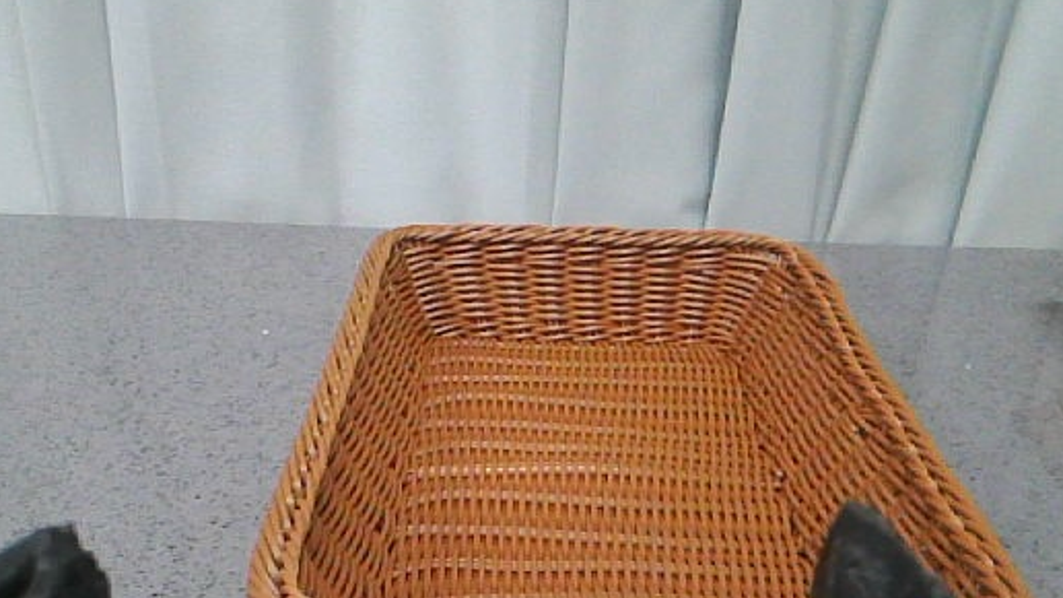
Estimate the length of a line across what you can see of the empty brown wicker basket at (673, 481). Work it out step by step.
Physical size ≈ 24.4 cm
Edge pixels: (283, 474), (962, 487)
Size in the image = √((962 − 283)² + (487 − 474)²) = 679 px
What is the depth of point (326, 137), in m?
0.73
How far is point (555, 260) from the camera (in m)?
0.57
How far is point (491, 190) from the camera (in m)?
0.75
